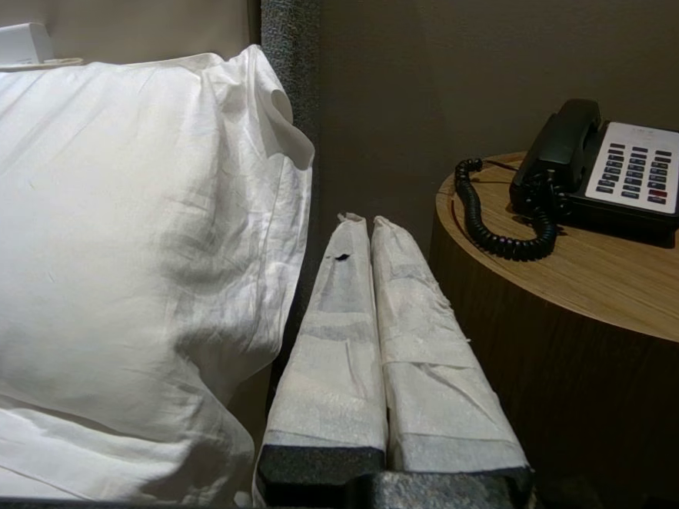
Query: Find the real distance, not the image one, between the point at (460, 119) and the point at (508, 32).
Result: The 3D distance between the point at (460, 119) and the point at (508, 32) comes to 5.1 inches.
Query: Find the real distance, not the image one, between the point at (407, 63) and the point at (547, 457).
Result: The 3D distance between the point at (407, 63) and the point at (547, 457) comes to 20.9 inches.
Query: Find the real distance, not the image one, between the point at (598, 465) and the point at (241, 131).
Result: The 3D distance between the point at (598, 465) and the point at (241, 131) comes to 16.9 inches.
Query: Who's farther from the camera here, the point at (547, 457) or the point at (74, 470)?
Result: As for the point at (547, 457) and the point at (74, 470), the farther away is the point at (547, 457).
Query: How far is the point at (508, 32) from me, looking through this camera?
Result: The point at (508, 32) sits 26.9 inches from the camera.
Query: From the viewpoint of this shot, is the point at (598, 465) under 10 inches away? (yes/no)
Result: No.
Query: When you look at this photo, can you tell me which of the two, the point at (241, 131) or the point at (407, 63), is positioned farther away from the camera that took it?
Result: In terms of distance to the camera, between the point at (241, 131) and the point at (407, 63) the larger belongs to the point at (407, 63).
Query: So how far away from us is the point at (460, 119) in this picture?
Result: The point at (460, 119) is at a depth of 29.5 inches.
